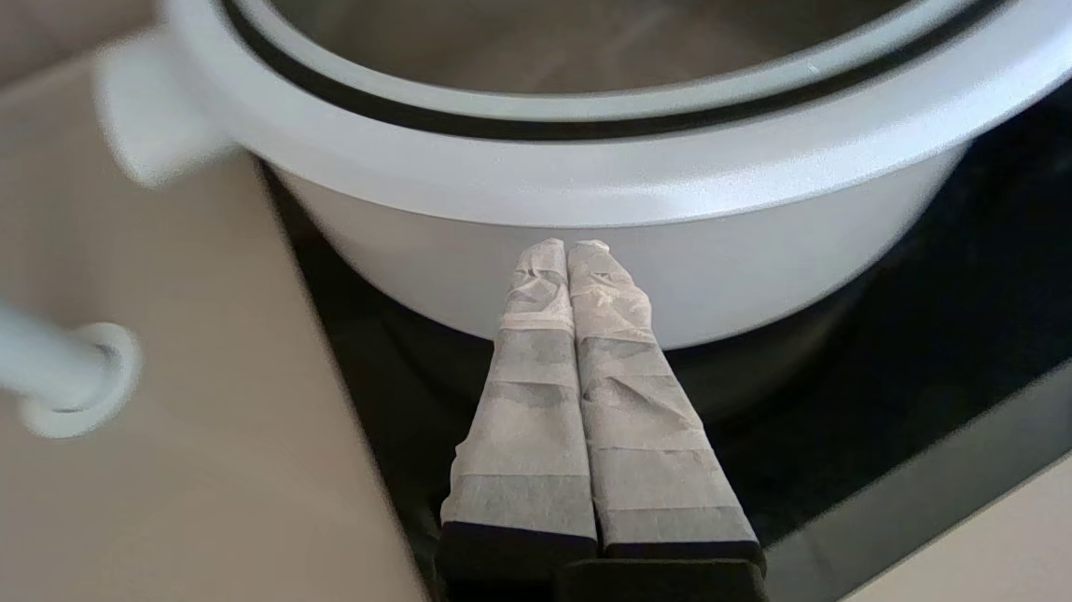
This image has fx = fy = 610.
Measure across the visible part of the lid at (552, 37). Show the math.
Actual size ≈ 18.0 cm
Endpoints: (266, 37), (917, 37)
Apparent size = 917 − 266 = 651 px
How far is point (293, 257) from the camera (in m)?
0.297
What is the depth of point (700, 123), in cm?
14.5
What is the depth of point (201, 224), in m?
0.320
